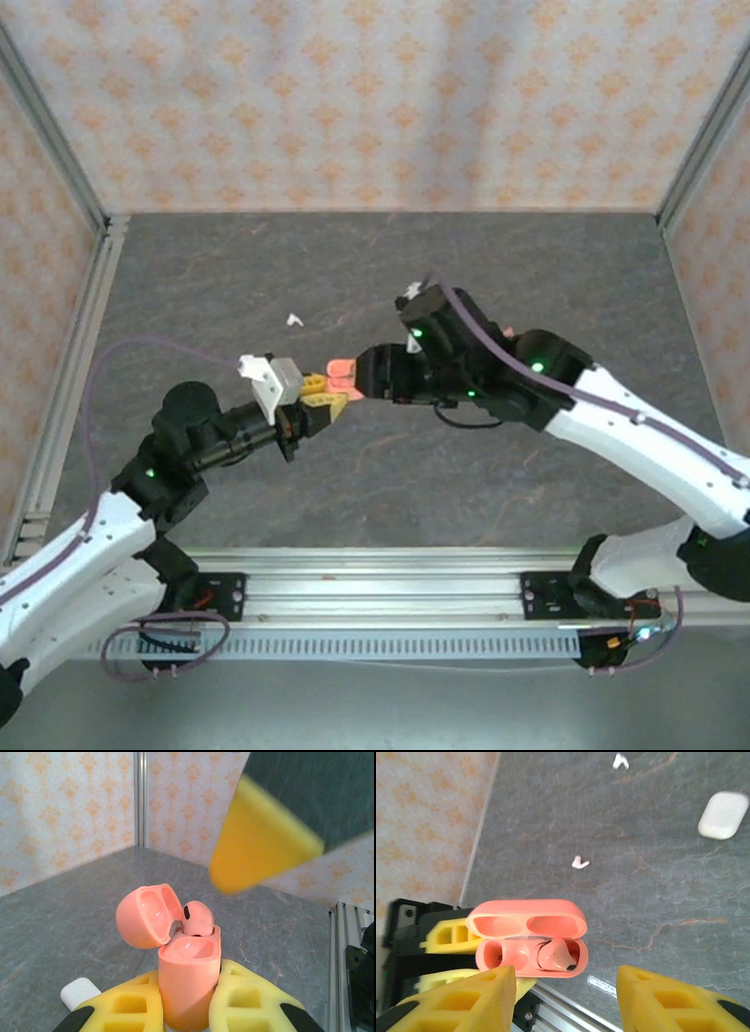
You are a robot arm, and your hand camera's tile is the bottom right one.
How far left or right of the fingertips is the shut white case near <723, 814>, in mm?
Close to 203mm right.
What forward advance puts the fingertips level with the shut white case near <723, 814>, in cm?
About 23.5cm.
